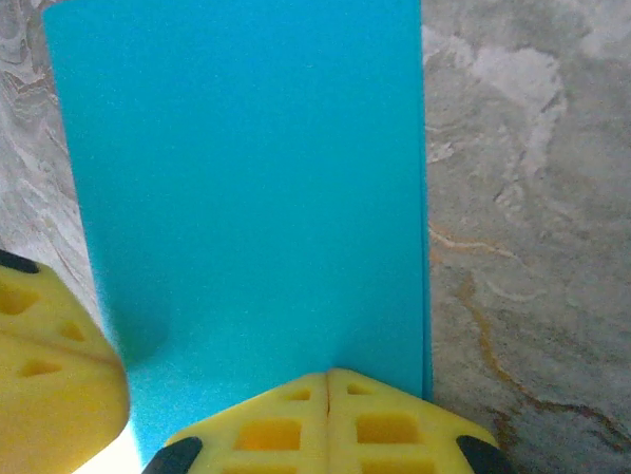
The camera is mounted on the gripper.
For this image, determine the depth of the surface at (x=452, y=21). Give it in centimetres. 6.1 cm
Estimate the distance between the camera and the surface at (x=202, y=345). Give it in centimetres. 10.6 cm
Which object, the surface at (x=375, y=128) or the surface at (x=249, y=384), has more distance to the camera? the surface at (x=249, y=384)
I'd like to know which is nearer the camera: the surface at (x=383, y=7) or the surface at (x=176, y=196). the surface at (x=383, y=7)
